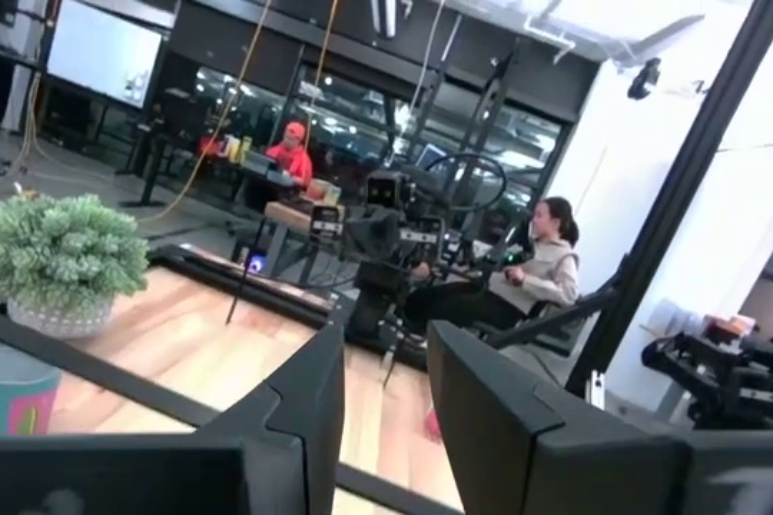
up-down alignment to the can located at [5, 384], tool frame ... down by 0.121 metres
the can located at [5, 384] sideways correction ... left by 0.230 metres
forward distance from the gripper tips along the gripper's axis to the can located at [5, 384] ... 0.156 metres
